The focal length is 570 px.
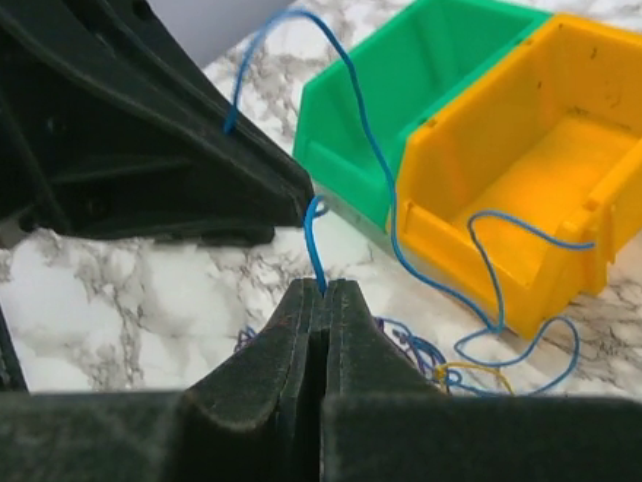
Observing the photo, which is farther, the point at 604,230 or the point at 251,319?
the point at 251,319

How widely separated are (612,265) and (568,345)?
59 millimetres

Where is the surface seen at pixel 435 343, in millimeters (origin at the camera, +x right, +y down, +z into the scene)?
(69, 61, 342)

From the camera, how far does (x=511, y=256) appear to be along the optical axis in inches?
13.99

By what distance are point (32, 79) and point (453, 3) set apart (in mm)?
345

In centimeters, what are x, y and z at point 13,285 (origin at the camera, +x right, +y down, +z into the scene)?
(-28.9, 4.2, 55.5)

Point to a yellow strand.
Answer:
(495, 374)

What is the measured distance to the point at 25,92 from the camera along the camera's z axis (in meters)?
0.172

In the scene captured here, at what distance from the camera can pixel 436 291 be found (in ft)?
1.196

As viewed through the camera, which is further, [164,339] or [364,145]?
[364,145]

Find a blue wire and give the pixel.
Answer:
(310, 238)

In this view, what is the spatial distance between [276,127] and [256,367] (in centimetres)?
48.2

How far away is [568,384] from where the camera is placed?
296 millimetres

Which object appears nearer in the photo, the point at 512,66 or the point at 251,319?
the point at 512,66

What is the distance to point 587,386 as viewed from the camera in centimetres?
29.0

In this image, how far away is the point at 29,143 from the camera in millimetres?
176

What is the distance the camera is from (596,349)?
0.990ft

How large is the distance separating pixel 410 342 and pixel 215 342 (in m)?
0.143

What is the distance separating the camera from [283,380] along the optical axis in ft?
0.276
